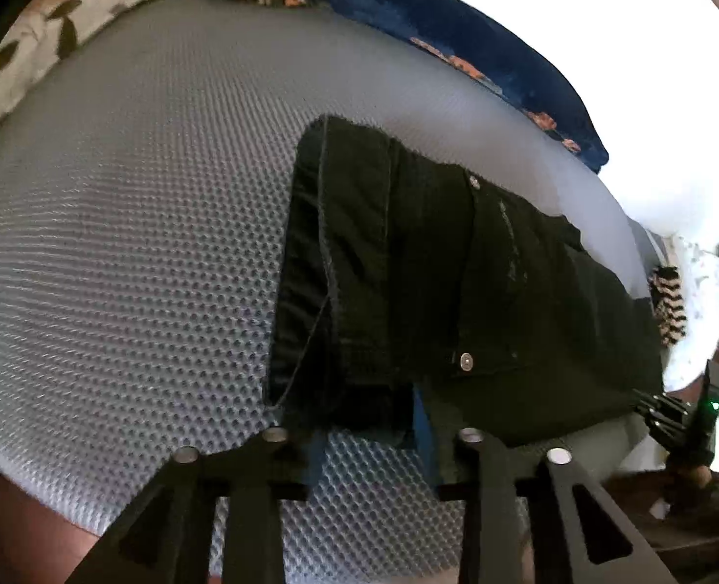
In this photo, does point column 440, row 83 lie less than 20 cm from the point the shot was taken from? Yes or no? no
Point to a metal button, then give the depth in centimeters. column 465, row 357, 15.3 cm
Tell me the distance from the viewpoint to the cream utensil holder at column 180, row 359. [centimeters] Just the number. no cream utensil holder in this image
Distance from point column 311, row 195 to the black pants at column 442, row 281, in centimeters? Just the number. 7.9
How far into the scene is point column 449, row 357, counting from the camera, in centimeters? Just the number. 14.9
